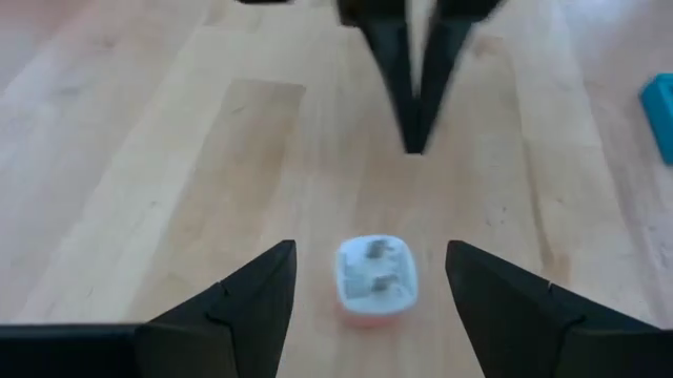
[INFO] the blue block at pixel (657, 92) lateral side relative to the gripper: Right
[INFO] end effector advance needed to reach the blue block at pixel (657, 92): 12.1 centimeters
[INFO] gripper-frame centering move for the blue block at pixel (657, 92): Right 18.6 centimeters; up 4.2 centimeters
